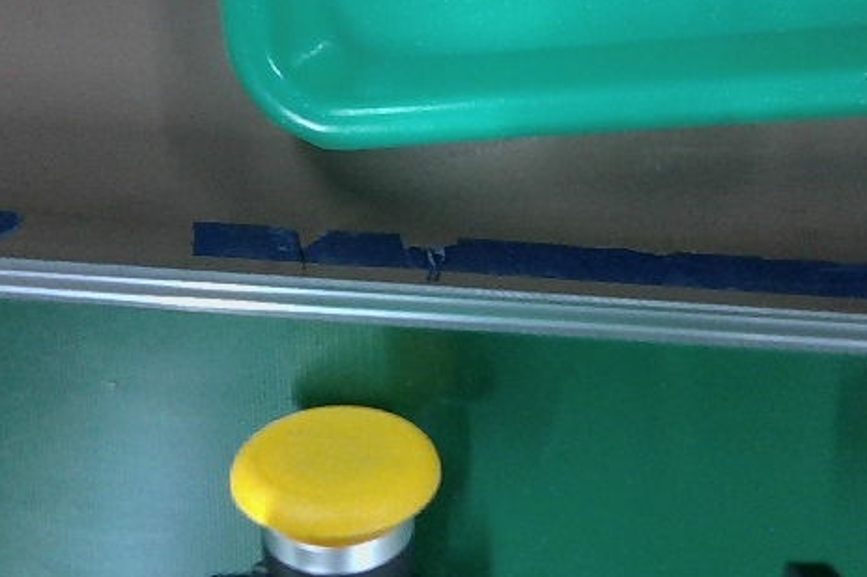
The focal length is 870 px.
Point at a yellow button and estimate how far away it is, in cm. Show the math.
Location: (335, 475)
Edges: (230, 475), (440, 475)
Size in pixels = 440 - 230 = 210 px
Real size ≈ 4.1 cm
Distance from the camera = focal length * real size / size in pixels = 870 * 4.1 / 210 = 17.0 cm
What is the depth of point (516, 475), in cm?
18.4
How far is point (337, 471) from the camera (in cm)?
16.7
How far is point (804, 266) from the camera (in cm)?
23.6
